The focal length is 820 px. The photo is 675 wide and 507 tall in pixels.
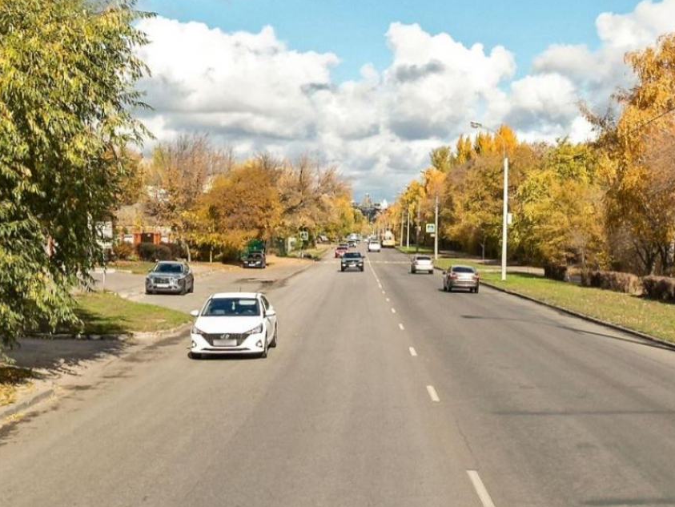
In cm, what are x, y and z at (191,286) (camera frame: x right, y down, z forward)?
(-752, 169, 4207)

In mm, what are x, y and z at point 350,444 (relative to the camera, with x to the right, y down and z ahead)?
(150, 2224, 9517)

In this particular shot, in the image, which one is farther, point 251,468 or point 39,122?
point 39,122

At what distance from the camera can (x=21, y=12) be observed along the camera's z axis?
11.7 meters

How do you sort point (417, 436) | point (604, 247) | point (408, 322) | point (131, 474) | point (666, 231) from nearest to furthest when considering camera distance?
point (131, 474) → point (417, 436) → point (408, 322) → point (666, 231) → point (604, 247)

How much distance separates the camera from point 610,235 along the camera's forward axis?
50.1m

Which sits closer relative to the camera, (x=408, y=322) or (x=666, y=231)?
(x=408, y=322)

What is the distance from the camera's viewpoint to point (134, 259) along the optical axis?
6638 centimetres

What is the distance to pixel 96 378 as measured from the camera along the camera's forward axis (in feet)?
50.4

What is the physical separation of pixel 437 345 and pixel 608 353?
4043 millimetres

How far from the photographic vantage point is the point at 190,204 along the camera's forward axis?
70754 millimetres

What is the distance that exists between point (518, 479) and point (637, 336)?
16973 millimetres

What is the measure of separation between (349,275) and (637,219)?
2246 cm

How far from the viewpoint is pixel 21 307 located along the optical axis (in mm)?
12284

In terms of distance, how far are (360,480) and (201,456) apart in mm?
2032

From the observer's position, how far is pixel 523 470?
8.34 m

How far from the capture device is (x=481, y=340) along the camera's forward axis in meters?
21.4

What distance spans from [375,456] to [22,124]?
258 inches

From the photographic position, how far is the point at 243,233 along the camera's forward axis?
68.1 meters

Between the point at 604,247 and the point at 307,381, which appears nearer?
the point at 307,381

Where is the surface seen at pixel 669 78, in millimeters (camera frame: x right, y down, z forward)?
(17857, -9380, 43799)

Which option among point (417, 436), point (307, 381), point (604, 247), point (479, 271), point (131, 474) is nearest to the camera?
point (131, 474)

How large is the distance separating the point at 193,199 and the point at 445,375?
5757 cm
